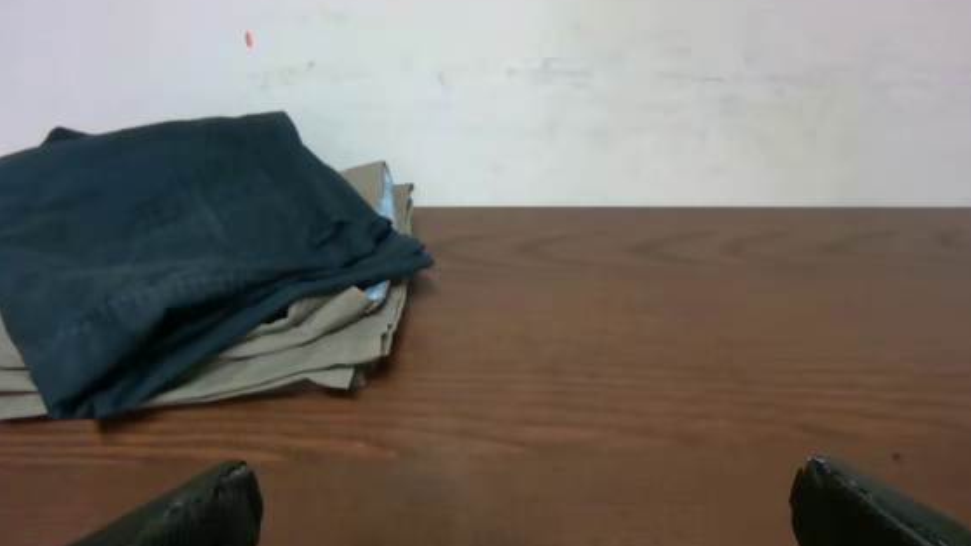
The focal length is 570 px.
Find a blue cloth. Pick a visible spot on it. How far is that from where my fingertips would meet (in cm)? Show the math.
Where the fingertips would meet: at (522, 487), depth ≈ 9.5 cm
Blue cloth: at (155, 232), depth ≈ 40.0 cm
Ahead = object depth - fingertip depth = 40.0 - 9.5 = 30.5 cm
Right of the fingertips ≈ -26.6 cm
Down from the fingertips ≈ -7.4 cm
Straight-line distance = sqrt(ahead^2 + right^2 + down^2) = sqrt(30.5^2 + (-26.6)^2 + (-7.4)^2) = 41.1 cm
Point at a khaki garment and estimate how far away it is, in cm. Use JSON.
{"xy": [325, 346], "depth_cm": 35.2}
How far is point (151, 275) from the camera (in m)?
0.33
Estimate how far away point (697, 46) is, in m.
0.55
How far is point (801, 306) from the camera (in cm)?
46.8
